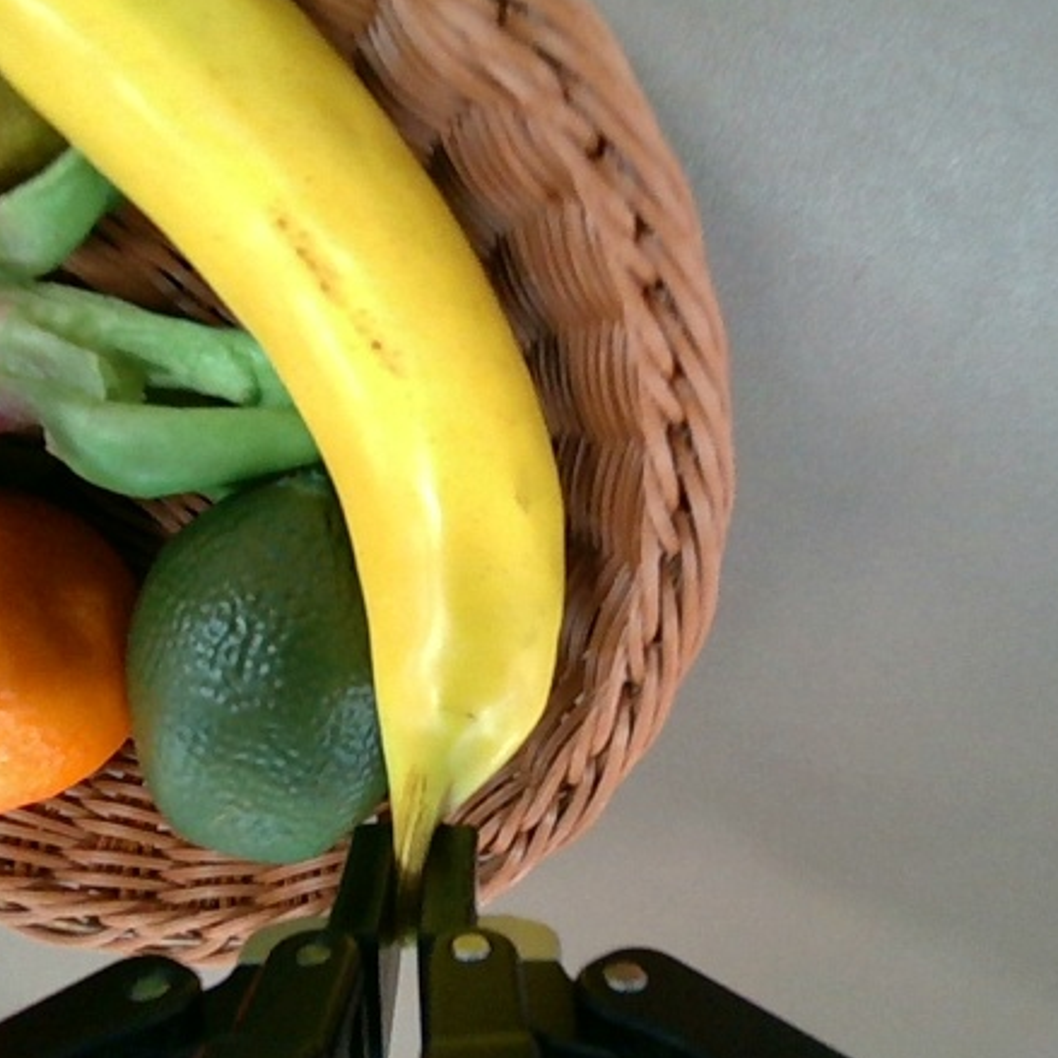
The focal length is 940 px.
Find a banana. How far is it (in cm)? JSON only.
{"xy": [177, 68], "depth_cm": 13.3}
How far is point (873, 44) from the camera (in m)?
0.19
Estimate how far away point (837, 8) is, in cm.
18.4
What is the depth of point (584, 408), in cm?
17.4
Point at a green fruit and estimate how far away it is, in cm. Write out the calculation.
Position in the image: (247, 639)
Endpoints: (227, 499), (272, 861)
Size in the image = √((272 − 227)² + (861 − 499)²) = 365 px
True size ≈ 7.3 cm
Depth = focal length × true size ÷ size in the image = 940 × 7.3 ÷ 365 = 18.8 cm
